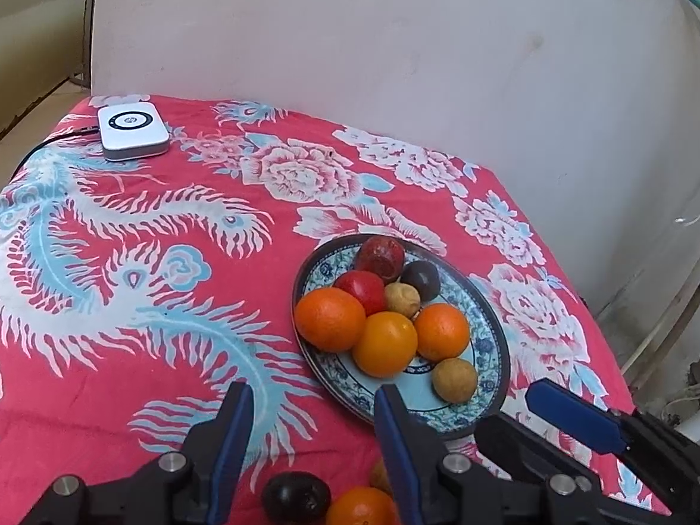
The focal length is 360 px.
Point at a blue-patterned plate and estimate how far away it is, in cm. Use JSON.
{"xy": [453, 419], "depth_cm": 18.1}
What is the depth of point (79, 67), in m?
1.477
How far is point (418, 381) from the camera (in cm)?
19.8
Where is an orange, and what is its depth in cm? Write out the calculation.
Pixel: (384, 350)
Edge pixels: (372, 376), (401, 314)
Span in pixels = sqrt((401 - 372)**2 + (376 - 314)**2) = 68 px
Actual span ~ 3.5 cm
Distance from the camera = focal length * actual span / span in pixels = 360 * 3.5 / 68 = 18.5 cm
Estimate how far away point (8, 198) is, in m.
0.193
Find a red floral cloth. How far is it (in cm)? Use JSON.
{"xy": [109, 296], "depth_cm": 18.0}
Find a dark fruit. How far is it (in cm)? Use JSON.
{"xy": [294, 500], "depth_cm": 12.4}
